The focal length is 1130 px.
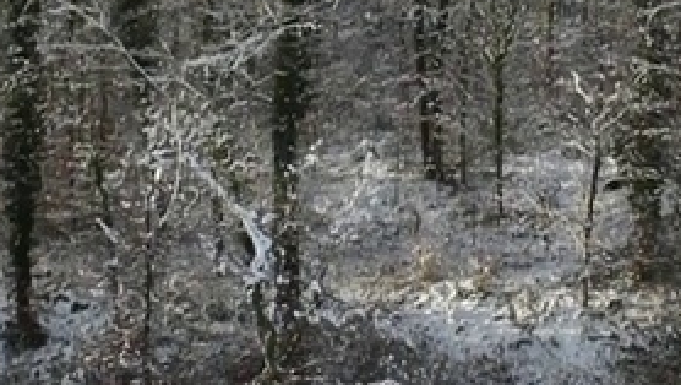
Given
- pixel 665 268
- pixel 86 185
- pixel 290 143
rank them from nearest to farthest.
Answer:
pixel 290 143
pixel 665 268
pixel 86 185

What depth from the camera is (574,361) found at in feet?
48.4

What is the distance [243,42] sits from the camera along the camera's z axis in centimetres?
1240

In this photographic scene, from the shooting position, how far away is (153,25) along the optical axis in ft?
70.7

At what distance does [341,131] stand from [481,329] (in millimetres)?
13053

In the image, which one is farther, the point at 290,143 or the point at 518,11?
the point at 518,11

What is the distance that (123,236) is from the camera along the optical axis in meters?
12.4

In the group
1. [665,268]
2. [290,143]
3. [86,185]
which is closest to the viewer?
[290,143]

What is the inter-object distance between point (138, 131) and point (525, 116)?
12319mm

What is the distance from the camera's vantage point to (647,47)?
16350 millimetres

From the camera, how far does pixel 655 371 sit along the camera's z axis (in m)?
14.3

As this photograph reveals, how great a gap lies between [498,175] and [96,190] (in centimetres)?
821

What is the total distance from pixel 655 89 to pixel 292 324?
767 centimetres

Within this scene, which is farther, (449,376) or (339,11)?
(339,11)

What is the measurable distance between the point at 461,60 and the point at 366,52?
938 centimetres

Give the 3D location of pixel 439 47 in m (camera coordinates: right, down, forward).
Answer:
(2.20, -3.20, 24.85)

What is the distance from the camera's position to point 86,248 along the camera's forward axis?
19.5 m

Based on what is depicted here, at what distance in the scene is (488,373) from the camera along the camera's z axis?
48.5ft

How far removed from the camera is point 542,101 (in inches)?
1067

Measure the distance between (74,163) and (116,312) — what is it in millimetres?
6623

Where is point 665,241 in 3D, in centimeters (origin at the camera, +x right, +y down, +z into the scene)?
(510, 79, 1740)

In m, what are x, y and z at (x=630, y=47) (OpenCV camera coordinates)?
(5.24, -2.61, 19.91)
